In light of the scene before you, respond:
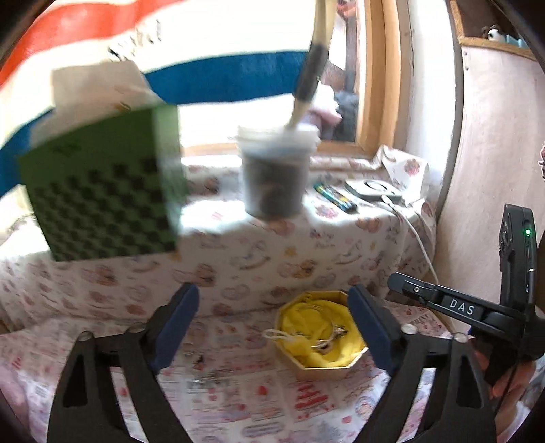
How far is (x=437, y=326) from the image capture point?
0.840 feet

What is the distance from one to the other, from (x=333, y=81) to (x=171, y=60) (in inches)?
12.96

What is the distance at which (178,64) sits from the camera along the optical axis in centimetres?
16.5

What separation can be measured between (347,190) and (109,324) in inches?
17.37

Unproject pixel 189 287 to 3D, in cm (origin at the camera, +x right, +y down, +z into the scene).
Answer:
(-4.2, 3.1, 9.8)

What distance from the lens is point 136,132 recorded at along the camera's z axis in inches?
4.63

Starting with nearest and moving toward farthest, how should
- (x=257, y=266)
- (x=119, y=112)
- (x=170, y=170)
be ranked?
(x=119, y=112)
(x=170, y=170)
(x=257, y=266)

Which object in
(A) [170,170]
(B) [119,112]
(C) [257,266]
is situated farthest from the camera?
(C) [257,266]

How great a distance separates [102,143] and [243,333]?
271mm

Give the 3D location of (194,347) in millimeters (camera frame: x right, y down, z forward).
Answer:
(-102, 159, 231)

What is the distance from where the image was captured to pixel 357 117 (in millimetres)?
366

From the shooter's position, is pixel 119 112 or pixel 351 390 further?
pixel 351 390

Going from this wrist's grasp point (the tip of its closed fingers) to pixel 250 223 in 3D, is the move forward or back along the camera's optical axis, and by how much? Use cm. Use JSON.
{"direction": "forward", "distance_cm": 9.9}

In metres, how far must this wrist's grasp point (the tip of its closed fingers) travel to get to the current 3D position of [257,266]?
0.122

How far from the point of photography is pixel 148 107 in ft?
0.364

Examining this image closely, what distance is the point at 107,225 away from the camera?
0.147 metres

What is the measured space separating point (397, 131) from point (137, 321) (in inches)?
22.17

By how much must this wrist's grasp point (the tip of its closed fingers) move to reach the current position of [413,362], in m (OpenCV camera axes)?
(0.048, 0.011, -0.083)

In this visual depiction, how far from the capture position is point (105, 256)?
0.535 feet

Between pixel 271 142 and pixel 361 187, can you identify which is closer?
pixel 271 142

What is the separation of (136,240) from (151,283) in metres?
0.085

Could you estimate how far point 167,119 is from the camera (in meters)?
0.155

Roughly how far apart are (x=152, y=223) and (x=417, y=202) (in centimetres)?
37.1

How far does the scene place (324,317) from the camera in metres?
0.264

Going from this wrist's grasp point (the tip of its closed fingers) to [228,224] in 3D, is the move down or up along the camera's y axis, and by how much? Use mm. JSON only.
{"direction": "up", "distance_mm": 38}

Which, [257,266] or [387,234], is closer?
[257,266]

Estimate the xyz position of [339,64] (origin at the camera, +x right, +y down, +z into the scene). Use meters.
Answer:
(0.143, -0.345, 0.325)
